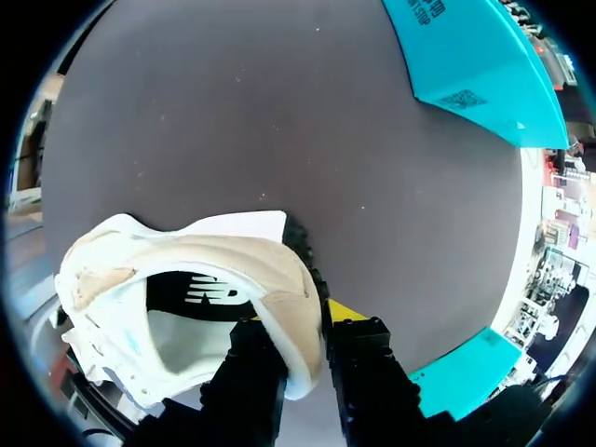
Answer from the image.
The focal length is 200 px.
- the surface at [308, 223] depth (inches): 6.4
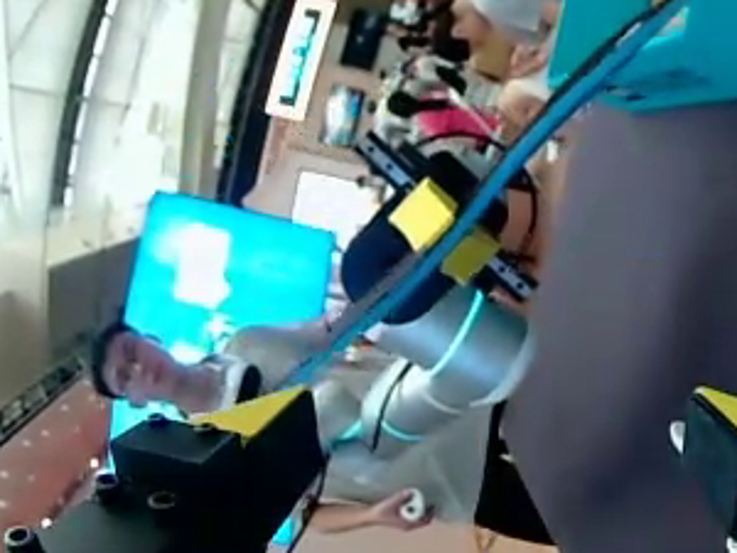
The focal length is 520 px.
- the surface at [657, 251] depth (inches): 21.4
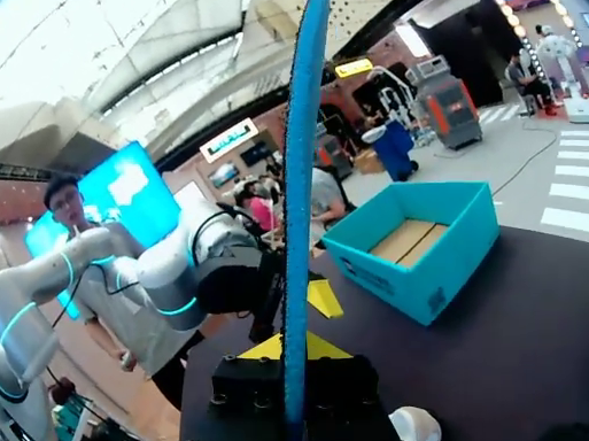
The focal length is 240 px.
- the insole near [302, 192] depth (inches): 2.5
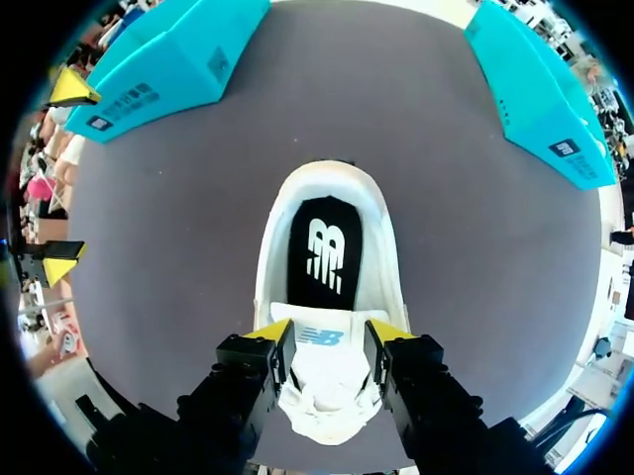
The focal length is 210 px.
- the black insole near [324, 251] depth (inches): 6.4
